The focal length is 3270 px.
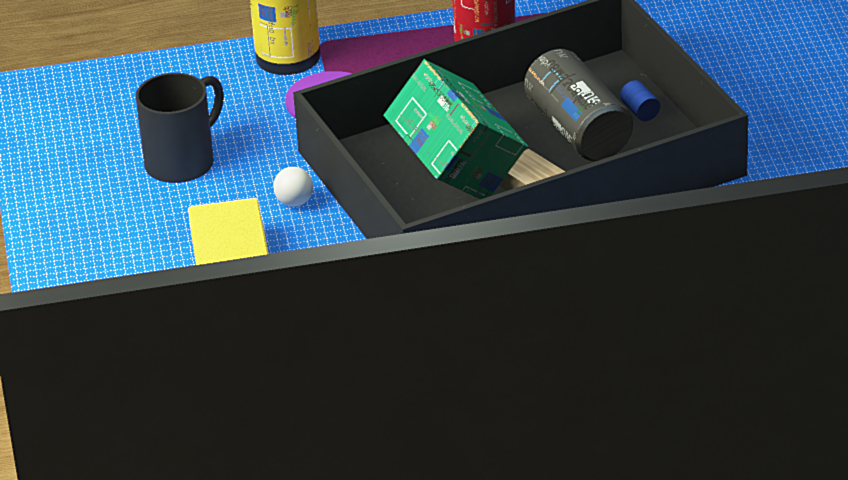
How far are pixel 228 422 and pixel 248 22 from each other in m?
2.216

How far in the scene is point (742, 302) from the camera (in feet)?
8.521

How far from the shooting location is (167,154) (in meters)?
3.310

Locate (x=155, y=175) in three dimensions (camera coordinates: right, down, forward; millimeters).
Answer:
(-273, -66, 3335)

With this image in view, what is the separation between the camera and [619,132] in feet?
10.846

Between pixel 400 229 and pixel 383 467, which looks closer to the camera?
pixel 383 467

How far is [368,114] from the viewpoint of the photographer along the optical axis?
337.0cm

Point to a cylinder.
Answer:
[640,100]

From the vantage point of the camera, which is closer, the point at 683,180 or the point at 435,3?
the point at 683,180

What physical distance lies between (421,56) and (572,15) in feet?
0.573

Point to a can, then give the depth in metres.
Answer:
[578,105], 3.296 metres

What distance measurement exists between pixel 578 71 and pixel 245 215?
382mm

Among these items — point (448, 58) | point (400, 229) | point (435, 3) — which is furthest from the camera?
point (435, 3)

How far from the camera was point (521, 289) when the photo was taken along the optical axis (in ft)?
8.359

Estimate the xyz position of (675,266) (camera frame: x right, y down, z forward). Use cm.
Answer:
(19.7, 2.1, 256.2)

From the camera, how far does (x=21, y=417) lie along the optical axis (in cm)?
253.4

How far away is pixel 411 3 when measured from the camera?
4.760 m

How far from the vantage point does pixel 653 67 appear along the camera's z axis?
3414 millimetres

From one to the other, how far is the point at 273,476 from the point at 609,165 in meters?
0.710
